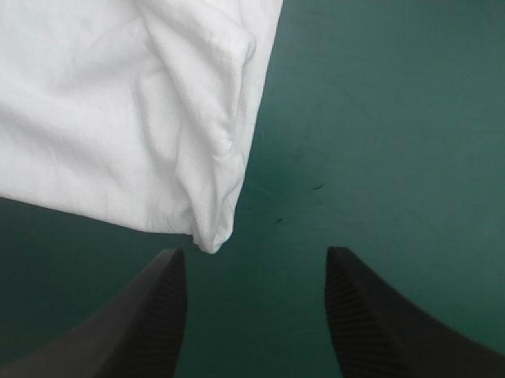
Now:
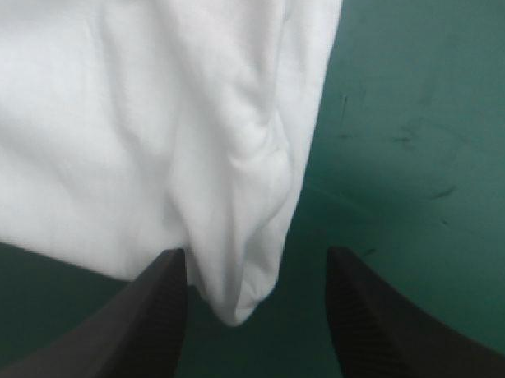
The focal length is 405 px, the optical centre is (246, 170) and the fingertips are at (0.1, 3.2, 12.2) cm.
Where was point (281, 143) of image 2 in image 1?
[238, 150]
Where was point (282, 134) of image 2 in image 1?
[238, 146]
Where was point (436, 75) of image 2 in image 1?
[311, 122]
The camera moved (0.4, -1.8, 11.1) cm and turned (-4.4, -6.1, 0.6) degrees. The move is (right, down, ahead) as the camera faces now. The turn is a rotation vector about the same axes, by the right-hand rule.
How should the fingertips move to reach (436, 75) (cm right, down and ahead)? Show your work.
Same point in image 1: (311, 122)
Lens distortion: small
Without the rotation = (311, 122) rotated by (4.4, 6.1, -0.6) degrees = (357, 88)
Shift in x = 357 - 436 = -79 px
Pixels from centre = 357 - 246 = 111 px
Depth = (focal length * move right - pixels from centre * move ahead) / shift = (405 * 0.4 - 111 * 11.1) / (-79) = (162 - 1232.1) / (-79) = -1070.1 / (-79) = 13.5 cm
Right of the camera = (x - centre x) * depth / focal length = (436 - 246) * 13.5 / 405 = 6.3 cm
Down from the camera = (y - centre y) * depth / focal length = (75 - 170) * 13.5 / 405 = -3.2 cm
Offset = (right, down, depth) - fingertips = (6.3, -3.2, 13.5) - (0.1, 3.2, 12.2) = (6.2, -6.4, 1.3) cm
Between the fingers? no
